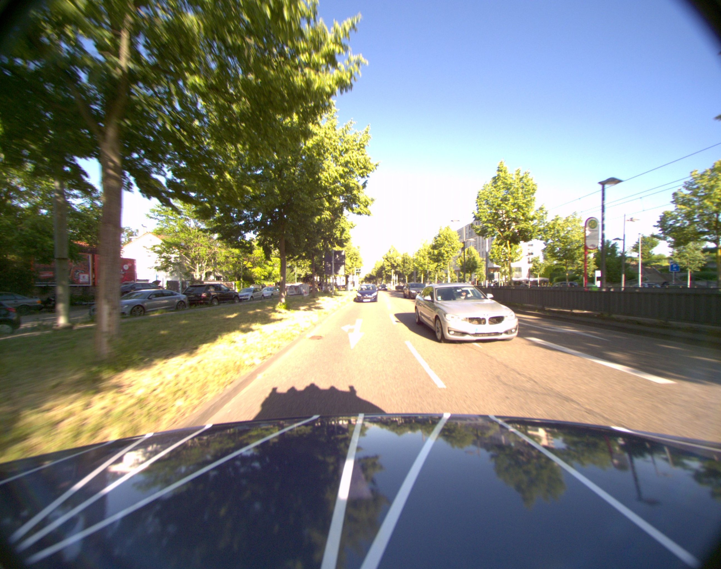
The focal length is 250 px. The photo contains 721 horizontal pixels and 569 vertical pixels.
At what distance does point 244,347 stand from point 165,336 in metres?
2.96

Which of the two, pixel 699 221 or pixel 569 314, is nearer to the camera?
pixel 569 314

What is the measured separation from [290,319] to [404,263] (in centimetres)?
3413

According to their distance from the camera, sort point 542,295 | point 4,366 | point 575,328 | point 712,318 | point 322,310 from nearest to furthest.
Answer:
point 4,366 < point 712,318 < point 575,328 < point 542,295 < point 322,310

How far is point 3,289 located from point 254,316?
18.7m

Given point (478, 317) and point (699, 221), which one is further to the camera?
point (699, 221)

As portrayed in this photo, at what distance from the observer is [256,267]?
172ft

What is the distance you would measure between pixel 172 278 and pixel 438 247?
128 ft

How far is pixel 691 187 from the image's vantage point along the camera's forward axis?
1452 centimetres

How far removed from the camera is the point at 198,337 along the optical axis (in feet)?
24.1

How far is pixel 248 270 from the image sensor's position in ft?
162

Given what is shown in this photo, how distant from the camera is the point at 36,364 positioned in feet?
15.3

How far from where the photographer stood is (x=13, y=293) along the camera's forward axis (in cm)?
1673

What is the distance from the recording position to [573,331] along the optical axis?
7.81m

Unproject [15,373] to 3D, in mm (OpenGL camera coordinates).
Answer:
(-5801, -1446, -4245)

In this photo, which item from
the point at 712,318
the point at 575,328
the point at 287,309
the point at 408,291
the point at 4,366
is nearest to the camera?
the point at 4,366

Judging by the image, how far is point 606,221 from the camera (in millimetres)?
8331

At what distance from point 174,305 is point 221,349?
11843 mm

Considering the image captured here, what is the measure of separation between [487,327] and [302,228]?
358 inches

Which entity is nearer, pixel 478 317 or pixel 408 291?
pixel 478 317

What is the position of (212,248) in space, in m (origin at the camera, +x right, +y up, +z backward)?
(-20.51, 5.32, -34.82)

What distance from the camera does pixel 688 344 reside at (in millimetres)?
5568

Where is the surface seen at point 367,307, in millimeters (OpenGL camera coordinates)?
(398, -1375, -16933)
